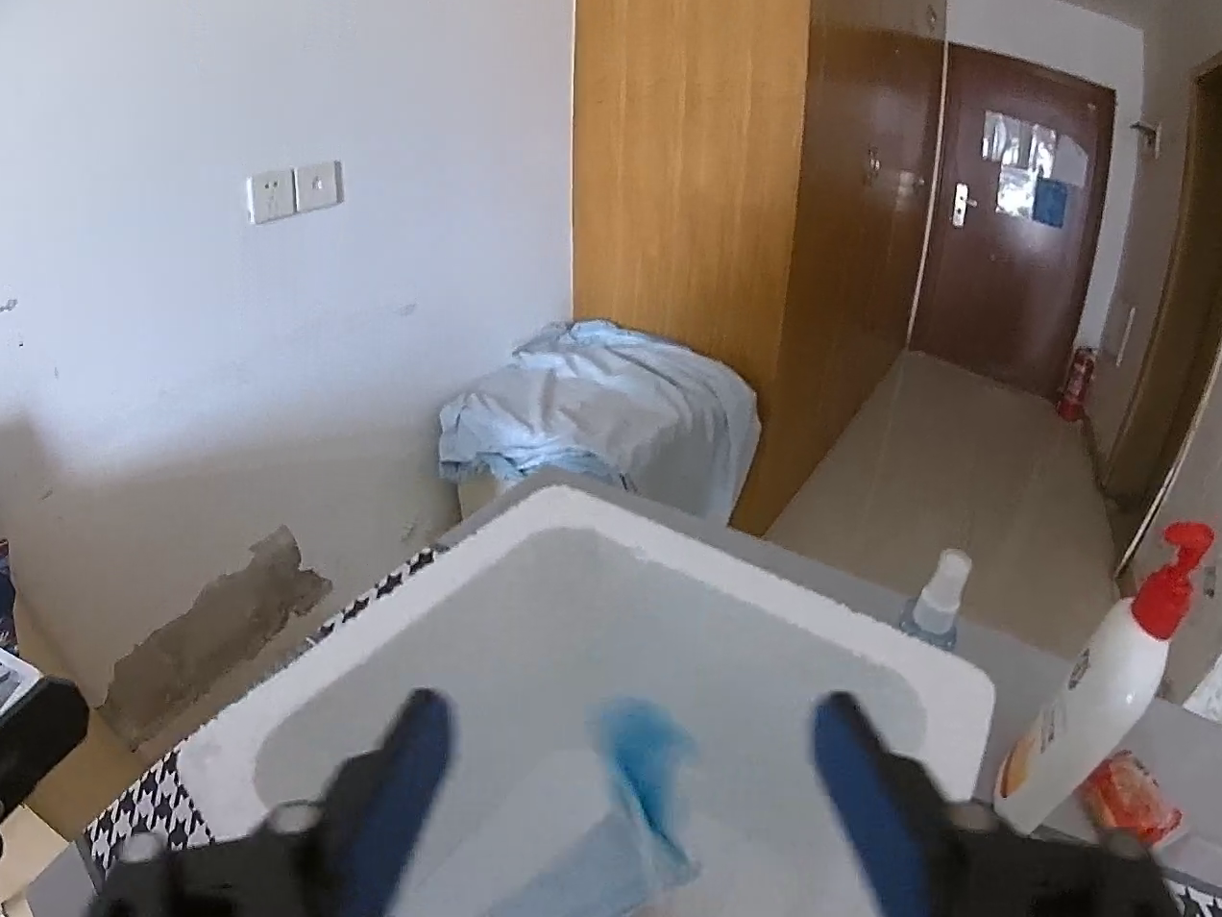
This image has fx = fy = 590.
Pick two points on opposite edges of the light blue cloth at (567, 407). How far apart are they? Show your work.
True size ≈ 66.9 cm
Opposite edges: (465, 392), (758, 437)
Apparent size = √((758 - 465)² + (437 - 392)²) = 296 px
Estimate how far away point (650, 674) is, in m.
0.22
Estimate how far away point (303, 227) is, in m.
0.80
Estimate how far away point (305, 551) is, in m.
1.08
